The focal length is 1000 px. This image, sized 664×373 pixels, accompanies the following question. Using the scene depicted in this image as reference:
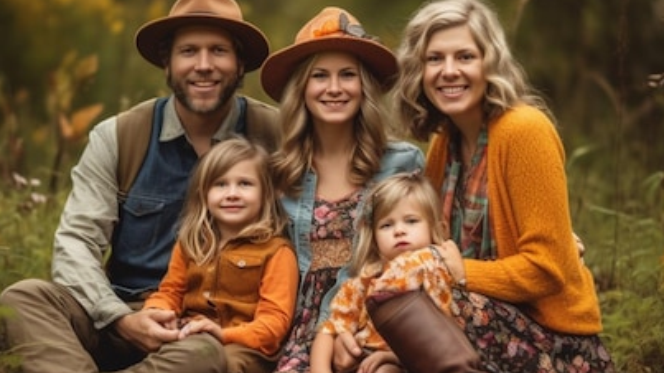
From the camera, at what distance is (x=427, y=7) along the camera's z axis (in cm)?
370

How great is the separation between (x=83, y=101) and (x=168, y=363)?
6.14m

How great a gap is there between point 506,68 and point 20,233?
261cm

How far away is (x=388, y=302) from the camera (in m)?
3.15

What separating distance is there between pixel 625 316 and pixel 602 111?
455 cm

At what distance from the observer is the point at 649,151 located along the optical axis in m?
6.11

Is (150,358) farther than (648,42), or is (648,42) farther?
(648,42)

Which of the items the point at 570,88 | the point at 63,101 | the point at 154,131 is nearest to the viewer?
the point at 154,131

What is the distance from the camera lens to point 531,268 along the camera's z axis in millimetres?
3311

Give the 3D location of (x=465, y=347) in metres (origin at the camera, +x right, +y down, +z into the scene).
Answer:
(0.41, 0.50, 3.09)

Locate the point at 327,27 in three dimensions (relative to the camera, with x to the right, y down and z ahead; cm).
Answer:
(-2, -61, 386)

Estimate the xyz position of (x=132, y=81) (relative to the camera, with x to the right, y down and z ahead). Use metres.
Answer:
(-1.70, -0.89, 8.50)

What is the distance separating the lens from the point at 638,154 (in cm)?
641

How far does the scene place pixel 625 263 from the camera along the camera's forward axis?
4.77 meters

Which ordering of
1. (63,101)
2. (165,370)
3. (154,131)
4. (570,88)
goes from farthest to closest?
(570,88)
(63,101)
(154,131)
(165,370)

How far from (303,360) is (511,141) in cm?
108

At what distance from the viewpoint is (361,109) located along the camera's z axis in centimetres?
390

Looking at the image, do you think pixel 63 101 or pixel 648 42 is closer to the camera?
pixel 63 101

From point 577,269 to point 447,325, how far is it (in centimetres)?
59

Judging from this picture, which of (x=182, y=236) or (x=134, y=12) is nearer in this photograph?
(x=182, y=236)

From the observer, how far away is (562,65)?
9.40 m

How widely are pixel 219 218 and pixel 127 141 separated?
59 cm

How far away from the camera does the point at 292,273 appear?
3728 millimetres
